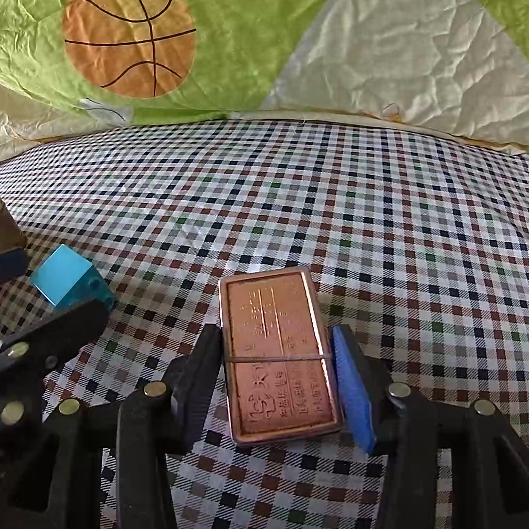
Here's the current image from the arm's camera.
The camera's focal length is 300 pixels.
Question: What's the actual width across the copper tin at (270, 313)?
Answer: 4.1 cm

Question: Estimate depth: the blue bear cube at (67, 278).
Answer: 12.6 cm

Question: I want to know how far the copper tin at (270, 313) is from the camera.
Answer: 12.0 cm

